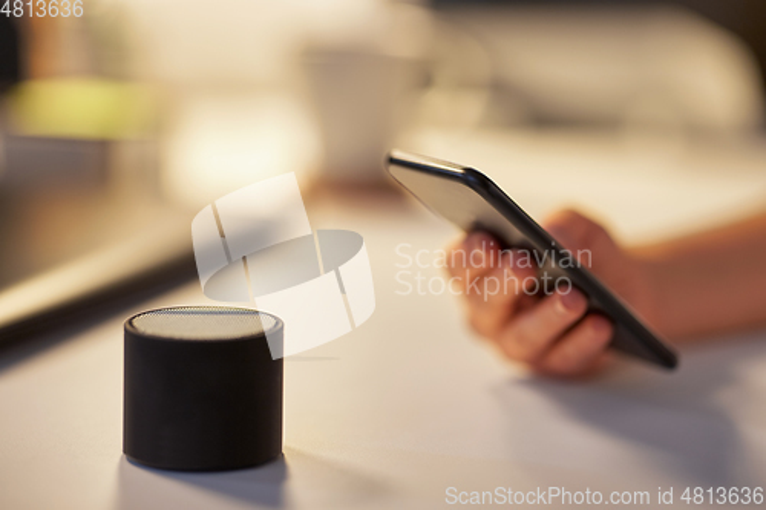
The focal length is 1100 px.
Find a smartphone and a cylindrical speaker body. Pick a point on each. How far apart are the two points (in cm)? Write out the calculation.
Smartphone: at (520, 233), depth ≈ 46.5 cm
Cylindrical speaker body: at (201, 388), depth ≈ 38.7 cm
Difference across the image ≈ 13.4 cm
Depth difference = 46.5 − 38.7 = 7.8 cm
Distance = √(difference across the image² + depth difference²) = √(13.4² + 7.8²) = 15.5 cm
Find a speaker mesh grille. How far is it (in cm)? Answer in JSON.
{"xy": [202, 322], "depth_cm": 40.6}
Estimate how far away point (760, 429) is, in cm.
48.1
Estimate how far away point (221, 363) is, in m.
0.388
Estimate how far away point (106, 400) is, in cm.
46.6
